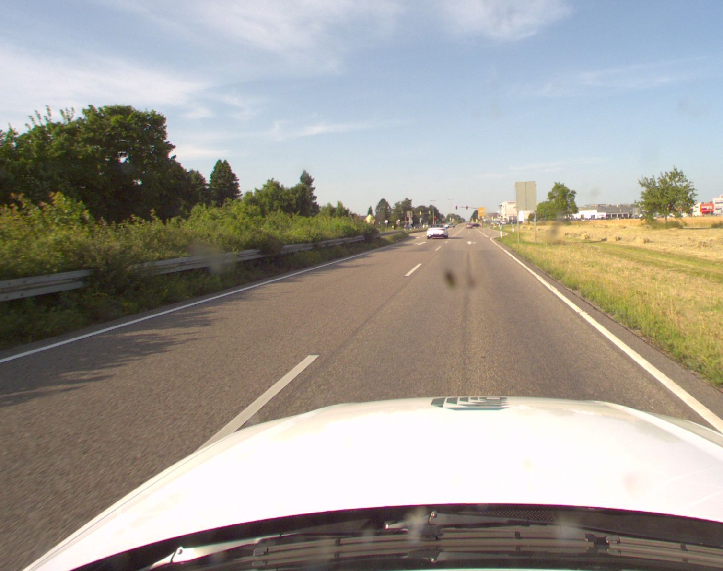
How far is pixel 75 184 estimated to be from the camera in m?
35.3

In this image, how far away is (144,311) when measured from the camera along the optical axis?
32.5ft

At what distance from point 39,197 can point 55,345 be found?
27889 mm

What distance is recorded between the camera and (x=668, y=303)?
7386mm

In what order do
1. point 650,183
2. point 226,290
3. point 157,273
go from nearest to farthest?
1. point 157,273
2. point 226,290
3. point 650,183

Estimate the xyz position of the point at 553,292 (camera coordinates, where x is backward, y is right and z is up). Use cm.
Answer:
(-925, 406, -19)

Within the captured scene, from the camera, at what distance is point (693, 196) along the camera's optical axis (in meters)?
40.9

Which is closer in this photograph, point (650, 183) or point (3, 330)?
point (3, 330)

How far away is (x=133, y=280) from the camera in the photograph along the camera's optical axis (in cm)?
1011

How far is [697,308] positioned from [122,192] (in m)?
38.3

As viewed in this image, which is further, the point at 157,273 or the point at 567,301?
the point at 157,273

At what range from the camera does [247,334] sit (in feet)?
23.6

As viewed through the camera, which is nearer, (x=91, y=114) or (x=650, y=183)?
(x=91, y=114)

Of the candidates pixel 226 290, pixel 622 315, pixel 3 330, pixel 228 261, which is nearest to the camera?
pixel 622 315

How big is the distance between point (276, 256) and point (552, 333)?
38.3 feet

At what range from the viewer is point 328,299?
32.3ft

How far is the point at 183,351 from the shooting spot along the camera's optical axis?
6396mm

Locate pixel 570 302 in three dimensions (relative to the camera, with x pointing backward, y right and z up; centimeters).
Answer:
(-811, 389, -34)

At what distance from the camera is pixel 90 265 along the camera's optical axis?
362 inches

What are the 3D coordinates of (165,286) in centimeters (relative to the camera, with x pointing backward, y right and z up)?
(-1088, -387, 7)

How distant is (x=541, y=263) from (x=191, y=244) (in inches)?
412

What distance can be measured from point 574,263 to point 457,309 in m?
8.92

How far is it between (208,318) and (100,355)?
84.2 inches
